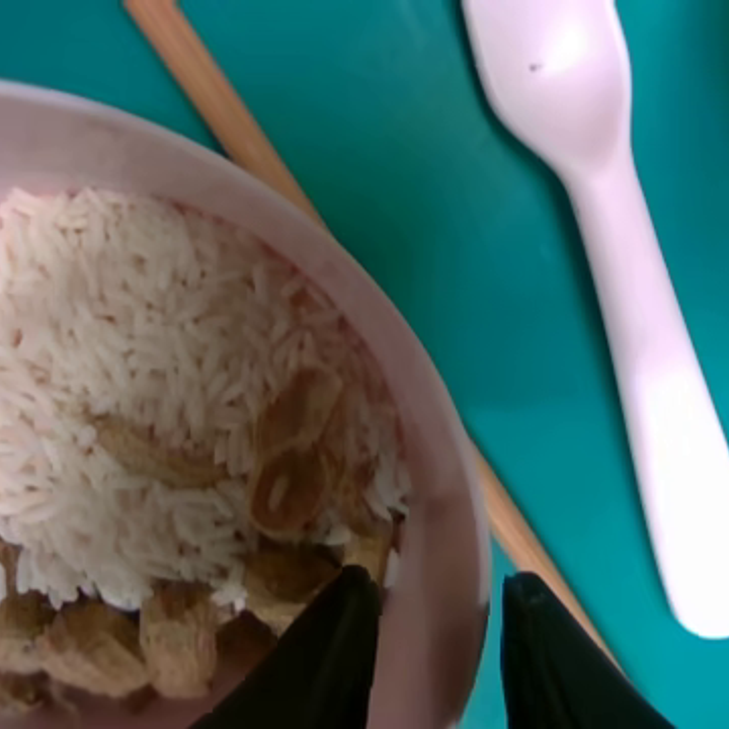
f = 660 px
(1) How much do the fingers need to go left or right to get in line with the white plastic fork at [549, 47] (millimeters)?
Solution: right 20 mm
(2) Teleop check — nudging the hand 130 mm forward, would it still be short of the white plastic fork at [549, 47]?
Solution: nope
